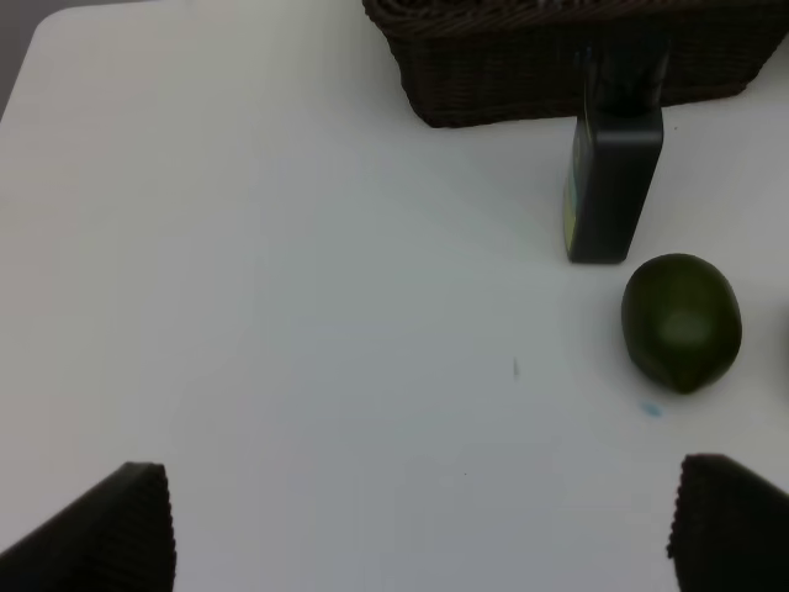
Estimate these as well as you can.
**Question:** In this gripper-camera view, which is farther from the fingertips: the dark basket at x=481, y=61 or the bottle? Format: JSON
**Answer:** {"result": "dark basket"}

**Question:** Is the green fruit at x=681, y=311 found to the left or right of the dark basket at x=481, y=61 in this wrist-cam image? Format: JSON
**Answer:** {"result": "right"}

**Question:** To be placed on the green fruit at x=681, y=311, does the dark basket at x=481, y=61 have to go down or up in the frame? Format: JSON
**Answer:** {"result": "down"}

